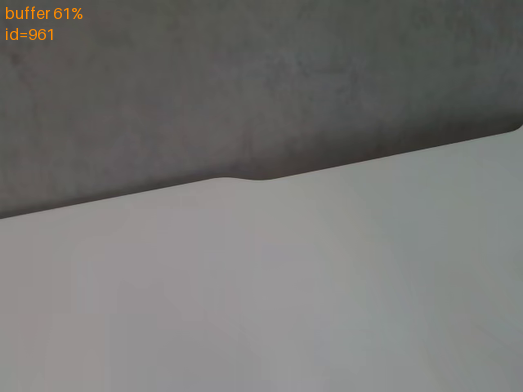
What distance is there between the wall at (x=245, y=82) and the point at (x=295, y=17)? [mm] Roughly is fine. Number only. 73
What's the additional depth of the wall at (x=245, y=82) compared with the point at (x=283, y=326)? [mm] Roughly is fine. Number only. 119
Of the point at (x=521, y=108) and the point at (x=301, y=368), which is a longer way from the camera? point at (x=521, y=108)
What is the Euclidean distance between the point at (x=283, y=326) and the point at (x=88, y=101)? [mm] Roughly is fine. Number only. 258
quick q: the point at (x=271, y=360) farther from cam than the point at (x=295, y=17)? no
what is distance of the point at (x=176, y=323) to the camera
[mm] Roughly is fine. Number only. 365
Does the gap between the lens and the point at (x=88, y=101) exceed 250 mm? yes
